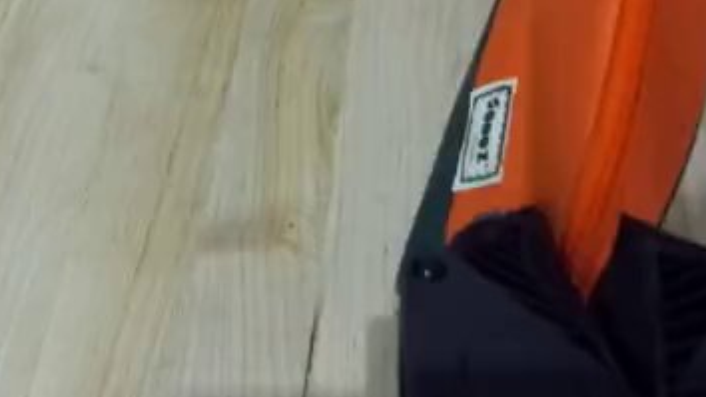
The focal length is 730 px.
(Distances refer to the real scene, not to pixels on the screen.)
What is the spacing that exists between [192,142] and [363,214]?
0.240 feet

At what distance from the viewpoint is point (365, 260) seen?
264mm

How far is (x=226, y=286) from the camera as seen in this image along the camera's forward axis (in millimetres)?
262

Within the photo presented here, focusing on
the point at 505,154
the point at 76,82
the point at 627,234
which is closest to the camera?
the point at 627,234

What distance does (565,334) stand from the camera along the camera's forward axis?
0.14 meters

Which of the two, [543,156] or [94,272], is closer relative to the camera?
[543,156]

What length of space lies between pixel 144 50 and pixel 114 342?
0.12 m

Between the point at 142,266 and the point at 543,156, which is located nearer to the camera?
the point at 543,156

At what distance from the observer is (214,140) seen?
0.935 feet

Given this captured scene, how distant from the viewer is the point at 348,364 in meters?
0.25

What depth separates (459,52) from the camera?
0.30m

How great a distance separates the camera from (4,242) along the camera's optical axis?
271 millimetres

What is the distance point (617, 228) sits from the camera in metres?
0.17

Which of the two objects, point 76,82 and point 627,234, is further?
point 76,82

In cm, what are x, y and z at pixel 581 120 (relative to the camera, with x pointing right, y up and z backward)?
(5.7, 1.9, -17.9)

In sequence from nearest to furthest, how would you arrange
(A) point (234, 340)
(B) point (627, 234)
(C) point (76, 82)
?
(B) point (627, 234) → (A) point (234, 340) → (C) point (76, 82)

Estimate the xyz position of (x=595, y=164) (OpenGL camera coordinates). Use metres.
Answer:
(0.059, 0.008, -0.174)

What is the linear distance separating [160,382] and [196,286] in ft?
0.11

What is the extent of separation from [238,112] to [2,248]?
0.322 feet

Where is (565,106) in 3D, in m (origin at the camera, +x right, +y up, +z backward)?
(0.055, 0.024, -0.184)

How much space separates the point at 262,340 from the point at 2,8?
7.22 inches

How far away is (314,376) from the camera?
0.25 metres

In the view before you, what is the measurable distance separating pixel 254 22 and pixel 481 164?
145 mm
